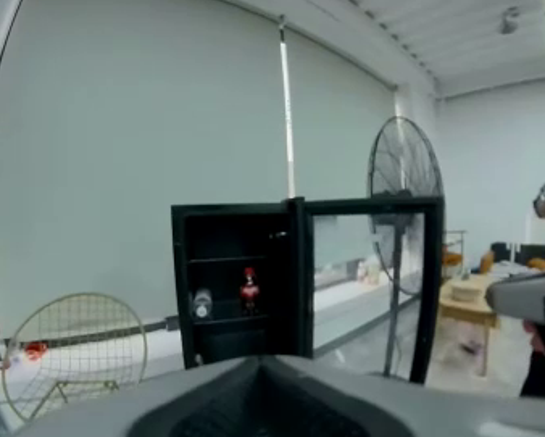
Q1. Let me know the depth of point (60,312).
A1. approximately 817 mm

Q2. need distance point (112,31) to point (457,186)
A2. approximately 3491 mm

Q3. How far is point (200,91) from where the picture was taken?
A3. approximately 1235 mm

Q4. Depth estimate for point (366,134), please.
A4. approximately 2039 mm

Q5. Tell me how far it is between point (215,294) and point (200,91).
A5. approximately 1082 mm

Q6. Is the camera more than 670 mm away from point (153,33)?
A6. yep

